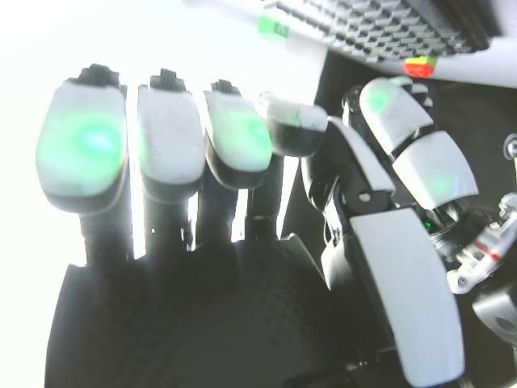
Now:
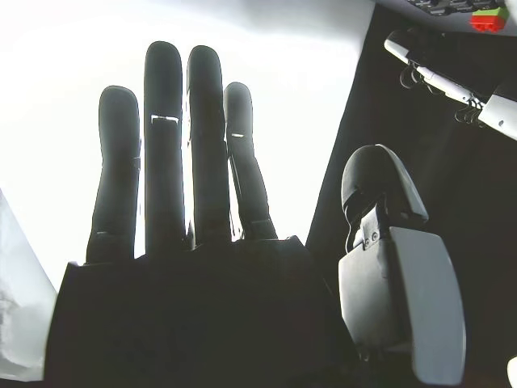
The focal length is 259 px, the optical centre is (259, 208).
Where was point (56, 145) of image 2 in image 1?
[9, 157]
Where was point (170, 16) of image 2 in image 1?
[132, 37]
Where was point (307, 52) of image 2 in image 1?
[268, 76]
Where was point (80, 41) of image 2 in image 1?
[39, 56]
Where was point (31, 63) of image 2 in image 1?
out of view
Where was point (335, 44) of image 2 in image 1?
[295, 69]
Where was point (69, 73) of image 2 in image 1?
[26, 87]
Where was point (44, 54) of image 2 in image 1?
[0, 67]
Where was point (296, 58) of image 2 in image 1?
[257, 81]
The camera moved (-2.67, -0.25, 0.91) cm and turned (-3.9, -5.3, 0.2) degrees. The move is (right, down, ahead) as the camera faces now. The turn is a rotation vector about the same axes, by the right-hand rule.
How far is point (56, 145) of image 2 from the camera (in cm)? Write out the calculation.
Same point in image 1: (9, 157)
Lens distortion: too large to triangulate
Estimated depth ~ 37.1 cm
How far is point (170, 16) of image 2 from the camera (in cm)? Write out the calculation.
Same point in image 1: (132, 37)
Lens distortion: too large to triangulate
Estimated depth ~ 35.6 cm
